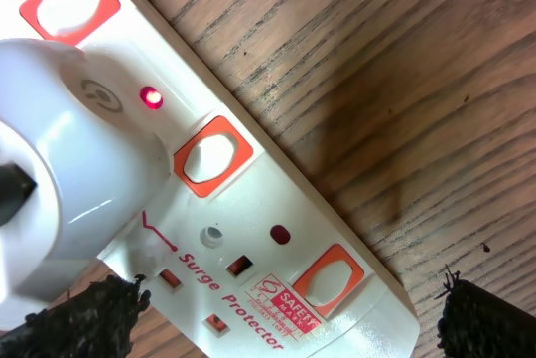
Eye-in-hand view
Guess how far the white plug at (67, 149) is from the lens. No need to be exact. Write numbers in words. six centimetres
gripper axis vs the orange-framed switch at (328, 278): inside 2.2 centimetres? yep
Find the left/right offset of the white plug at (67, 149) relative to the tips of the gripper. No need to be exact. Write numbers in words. four centimetres to the left
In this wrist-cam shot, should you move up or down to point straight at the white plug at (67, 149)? up
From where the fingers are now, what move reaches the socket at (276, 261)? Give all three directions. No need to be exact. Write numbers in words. one centimetre to the left; zero centimetres up; one centimetre forward
